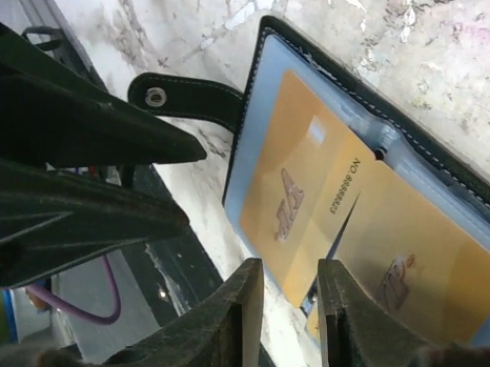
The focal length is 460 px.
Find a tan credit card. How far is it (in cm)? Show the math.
Pixel: (419, 264)
Edges: (353, 210), (484, 320)
Apparent span = sqrt((484 - 353)^2 + (320 - 210)^2) = 171 px
Real span: about 5.4 cm
Distance from the camera = focal length * real span / apparent span = 460 * 5.4 / 171 = 14.5 cm
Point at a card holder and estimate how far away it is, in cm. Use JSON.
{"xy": [199, 99], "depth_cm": 20.7}
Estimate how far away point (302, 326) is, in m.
0.215
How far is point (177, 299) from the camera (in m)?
0.328
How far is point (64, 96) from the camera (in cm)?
15.4
